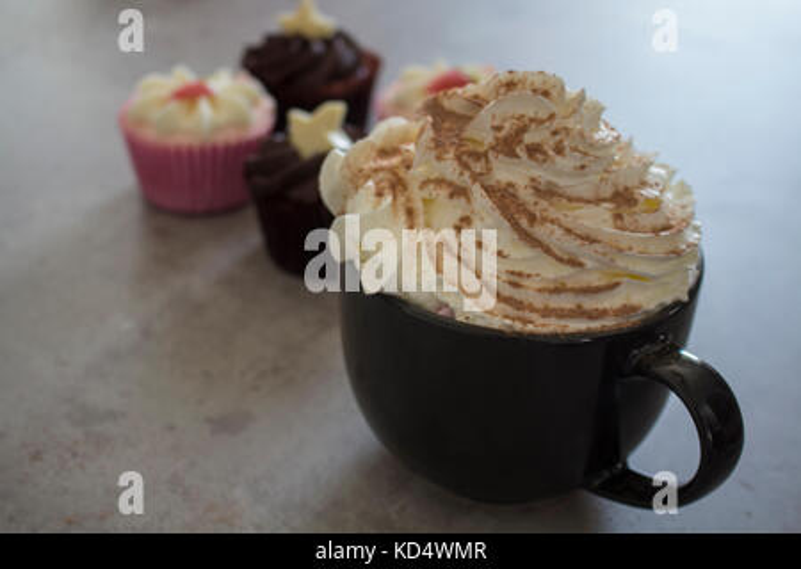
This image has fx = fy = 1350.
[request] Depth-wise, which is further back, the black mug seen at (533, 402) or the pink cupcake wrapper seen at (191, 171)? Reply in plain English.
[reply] Comparing the black mug seen at (533, 402) with the pink cupcake wrapper seen at (191, 171), the object at greater depth is the pink cupcake wrapper.
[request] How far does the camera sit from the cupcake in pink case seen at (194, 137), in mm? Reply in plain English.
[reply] The estimated depth of the cupcake in pink case seen at (194, 137) from the camera is 609mm.
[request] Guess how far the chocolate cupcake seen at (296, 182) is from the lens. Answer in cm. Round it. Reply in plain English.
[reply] Seen from the camera, the chocolate cupcake seen at (296, 182) lies at a depth of 57cm.
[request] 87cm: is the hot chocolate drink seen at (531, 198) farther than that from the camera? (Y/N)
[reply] N
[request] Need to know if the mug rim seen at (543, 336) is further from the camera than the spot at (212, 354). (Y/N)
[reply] N
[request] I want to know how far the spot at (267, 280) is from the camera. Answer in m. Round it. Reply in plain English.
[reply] The estimated depth of the spot at (267, 280) from the camera is 0.58m.
